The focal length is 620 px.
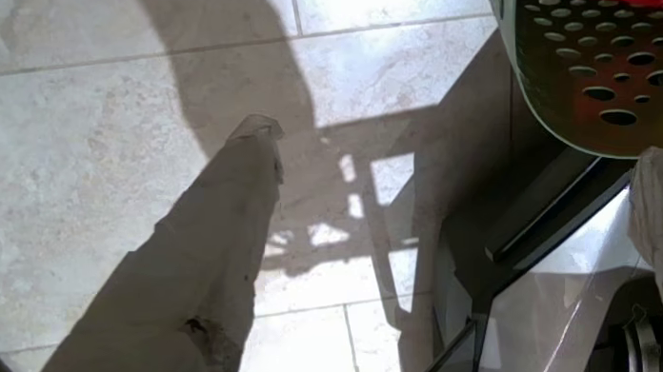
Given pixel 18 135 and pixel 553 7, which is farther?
pixel 18 135

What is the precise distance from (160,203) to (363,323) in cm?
31.1

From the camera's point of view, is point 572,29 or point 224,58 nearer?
point 572,29

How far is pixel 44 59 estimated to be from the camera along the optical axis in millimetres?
660

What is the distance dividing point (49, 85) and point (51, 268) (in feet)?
0.799

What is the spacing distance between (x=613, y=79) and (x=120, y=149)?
523mm

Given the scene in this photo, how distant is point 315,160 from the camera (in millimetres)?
724

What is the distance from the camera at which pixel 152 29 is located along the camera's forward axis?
0.641 metres

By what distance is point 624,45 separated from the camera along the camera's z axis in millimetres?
428

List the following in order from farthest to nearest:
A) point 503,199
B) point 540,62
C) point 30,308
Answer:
1. point 30,308
2. point 503,199
3. point 540,62

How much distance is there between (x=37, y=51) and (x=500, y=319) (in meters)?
0.517

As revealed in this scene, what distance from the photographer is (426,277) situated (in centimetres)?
80.6

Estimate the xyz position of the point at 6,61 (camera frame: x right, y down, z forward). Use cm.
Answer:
(-32.5, -12.6, 66.3)

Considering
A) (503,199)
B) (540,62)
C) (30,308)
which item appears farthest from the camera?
(30,308)

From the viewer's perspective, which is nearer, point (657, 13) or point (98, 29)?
point (657, 13)

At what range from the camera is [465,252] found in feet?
1.934

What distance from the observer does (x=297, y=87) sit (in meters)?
0.680

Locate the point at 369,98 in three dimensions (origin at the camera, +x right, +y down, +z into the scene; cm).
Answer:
(4.2, -9.7, 68.7)

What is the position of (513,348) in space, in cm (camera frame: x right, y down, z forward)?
(15.0, 13.4, 49.7)

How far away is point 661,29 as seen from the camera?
423 mm

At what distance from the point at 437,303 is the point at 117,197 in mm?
393

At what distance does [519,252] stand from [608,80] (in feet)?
0.523

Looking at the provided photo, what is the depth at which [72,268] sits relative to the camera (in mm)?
793
